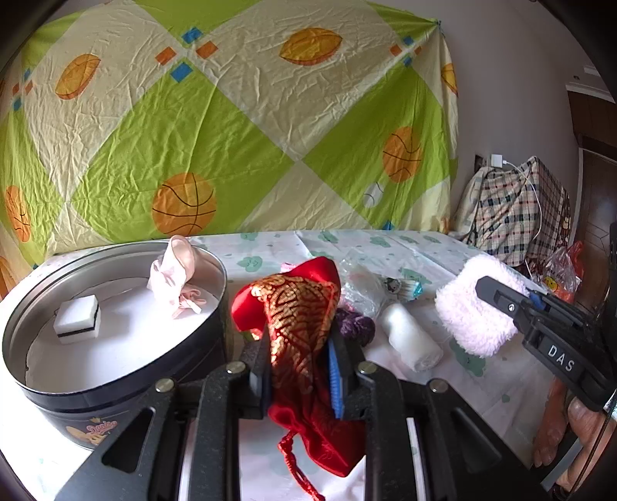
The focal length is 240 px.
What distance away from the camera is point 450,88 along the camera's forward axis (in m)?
0.466

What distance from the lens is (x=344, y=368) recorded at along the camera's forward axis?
8.0 cm

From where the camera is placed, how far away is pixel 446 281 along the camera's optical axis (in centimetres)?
35.2

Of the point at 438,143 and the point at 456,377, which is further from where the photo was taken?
the point at 438,143

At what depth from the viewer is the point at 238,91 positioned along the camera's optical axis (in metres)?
0.370

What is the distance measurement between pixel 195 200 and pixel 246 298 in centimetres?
42.1

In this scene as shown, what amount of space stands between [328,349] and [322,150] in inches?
19.39

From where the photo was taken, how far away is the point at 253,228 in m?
0.541

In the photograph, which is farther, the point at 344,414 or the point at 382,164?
the point at 382,164

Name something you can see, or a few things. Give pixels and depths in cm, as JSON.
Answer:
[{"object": "red pouch", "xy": [301, 331], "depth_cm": 9.4}, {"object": "round tin", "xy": [127, 385], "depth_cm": 8.9}]

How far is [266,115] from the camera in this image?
0.411m

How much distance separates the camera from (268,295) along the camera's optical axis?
105 mm

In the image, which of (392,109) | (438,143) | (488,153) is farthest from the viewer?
(488,153)

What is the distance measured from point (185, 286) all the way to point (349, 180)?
1.505ft

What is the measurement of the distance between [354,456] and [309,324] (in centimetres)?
6.4

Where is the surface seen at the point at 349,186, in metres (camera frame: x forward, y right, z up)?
(0.559, 0.119, 0.193)

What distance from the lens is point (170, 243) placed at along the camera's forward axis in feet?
0.784

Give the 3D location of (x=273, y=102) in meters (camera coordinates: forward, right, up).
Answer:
(0.402, -0.057, 0.333)
